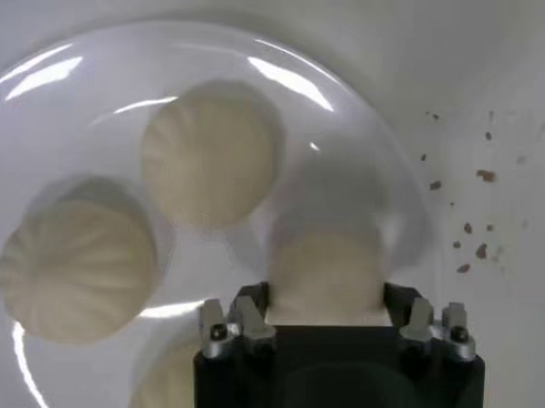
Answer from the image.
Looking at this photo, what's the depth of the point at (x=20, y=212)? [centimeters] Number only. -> 23.3
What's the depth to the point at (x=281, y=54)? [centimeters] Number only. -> 22.0
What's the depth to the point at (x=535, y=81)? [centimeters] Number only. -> 25.2
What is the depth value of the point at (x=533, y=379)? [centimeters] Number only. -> 25.1
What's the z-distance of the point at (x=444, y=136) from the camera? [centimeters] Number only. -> 25.0
